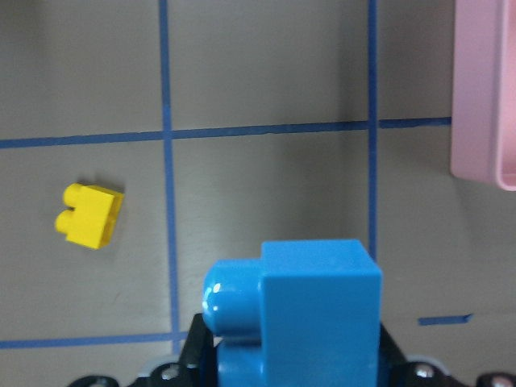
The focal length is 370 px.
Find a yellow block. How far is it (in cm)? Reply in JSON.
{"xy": [89, 223], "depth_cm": 41.5}
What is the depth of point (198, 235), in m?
0.448
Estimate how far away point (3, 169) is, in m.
0.439
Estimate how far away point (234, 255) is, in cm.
45.0
